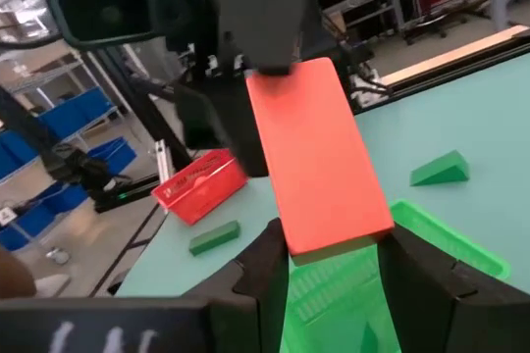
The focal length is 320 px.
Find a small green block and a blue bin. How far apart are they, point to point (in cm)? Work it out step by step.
Small green block: at (447, 170), depth ≈ 34.3 cm
Blue bin: at (115, 151), depth ≈ 320.1 cm
Difference across the image ≈ 206.3 cm
Depth difference = 320.1 - 34.3 = 285.8 cm
Total distance = √(difference across the image² + depth difference²) = √(206.3² + 285.8²) = 352.5 cm
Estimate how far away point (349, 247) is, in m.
0.10
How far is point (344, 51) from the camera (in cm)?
57.2
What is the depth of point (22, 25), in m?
2.83
